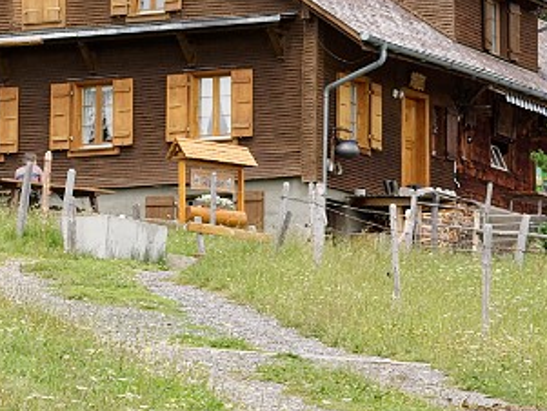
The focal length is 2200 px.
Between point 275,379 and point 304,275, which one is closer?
point 275,379

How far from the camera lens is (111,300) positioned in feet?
88.8

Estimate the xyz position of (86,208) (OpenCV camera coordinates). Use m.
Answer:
(-3.58, 0.05, 42.55)

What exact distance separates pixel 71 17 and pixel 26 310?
22.2 meters

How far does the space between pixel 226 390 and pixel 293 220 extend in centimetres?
2146

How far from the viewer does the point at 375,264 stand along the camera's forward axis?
31474mm

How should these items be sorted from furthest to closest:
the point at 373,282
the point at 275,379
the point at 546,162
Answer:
the point at 546,162 > the point at 373,282 > the point at 275,379

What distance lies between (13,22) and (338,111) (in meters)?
7.44

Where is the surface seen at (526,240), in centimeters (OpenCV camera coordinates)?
(413, 58, 3593)

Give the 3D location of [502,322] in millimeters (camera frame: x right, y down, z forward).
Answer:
(2641, 1354, 25400)

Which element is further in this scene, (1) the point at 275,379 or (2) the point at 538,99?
(2) the point at 538,99

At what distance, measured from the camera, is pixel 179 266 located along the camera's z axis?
109ft

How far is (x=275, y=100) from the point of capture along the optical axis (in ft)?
139

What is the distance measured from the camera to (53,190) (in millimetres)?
43635

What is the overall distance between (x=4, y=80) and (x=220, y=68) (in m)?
5.08

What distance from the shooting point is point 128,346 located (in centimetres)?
2103

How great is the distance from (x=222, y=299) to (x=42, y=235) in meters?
6.21

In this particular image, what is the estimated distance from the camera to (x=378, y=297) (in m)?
26.9

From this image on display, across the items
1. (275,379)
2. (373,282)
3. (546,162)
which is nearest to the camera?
(275,379)

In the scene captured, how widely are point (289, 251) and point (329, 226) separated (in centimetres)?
838

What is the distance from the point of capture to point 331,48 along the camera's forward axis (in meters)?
42.6

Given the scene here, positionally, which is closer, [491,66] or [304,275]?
[304,275]

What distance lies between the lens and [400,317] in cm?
2515
